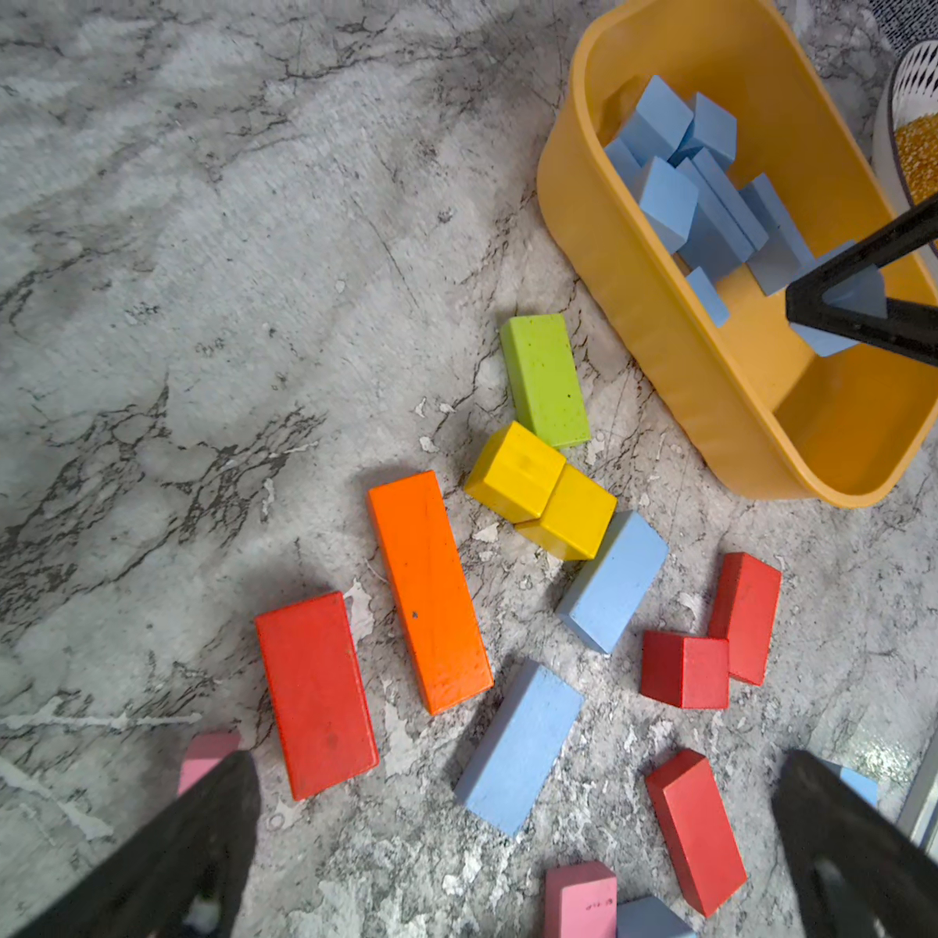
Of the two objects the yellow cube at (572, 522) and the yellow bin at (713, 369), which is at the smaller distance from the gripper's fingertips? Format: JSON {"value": "yellow cube"}
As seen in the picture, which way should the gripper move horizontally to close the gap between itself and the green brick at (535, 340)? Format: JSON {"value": "right"}
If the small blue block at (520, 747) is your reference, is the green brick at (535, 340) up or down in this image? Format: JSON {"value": "up"}
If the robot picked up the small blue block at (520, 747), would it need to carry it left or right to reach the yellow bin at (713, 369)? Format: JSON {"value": "right"}
